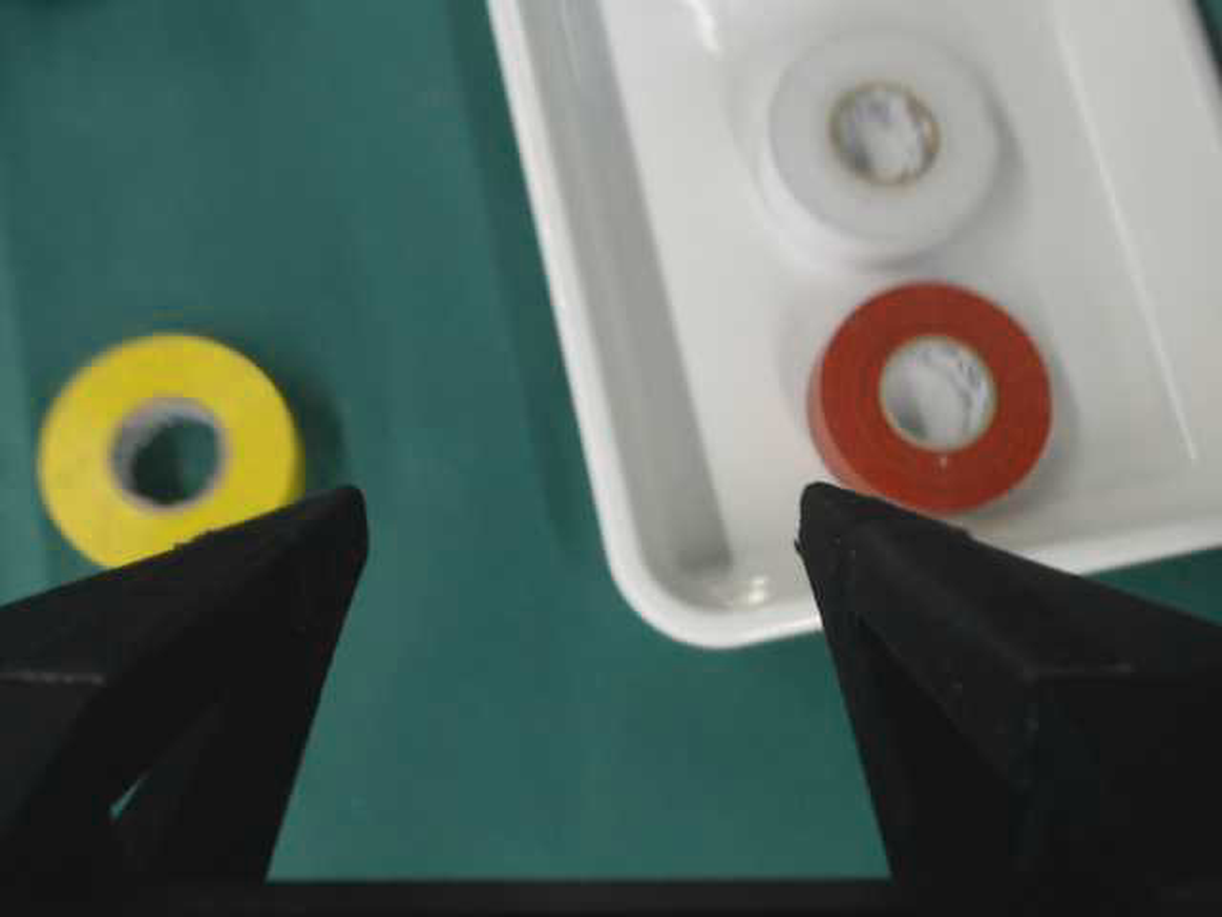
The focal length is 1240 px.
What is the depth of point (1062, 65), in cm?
42.8
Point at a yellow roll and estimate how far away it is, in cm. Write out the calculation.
Pixel: (159, 381)
Edge pixels: (41, 486), (280, 395)
Apparent span = sqrt((280 - 41)**2 + (486 - 395)**2) = 256 px
Physical span ~ 7.2 cm
Distance = focal length * physical span / apparent span = 1240 * 7.2 / 256 = 34.9 cm
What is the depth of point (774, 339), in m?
0.40
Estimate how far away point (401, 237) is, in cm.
40.0
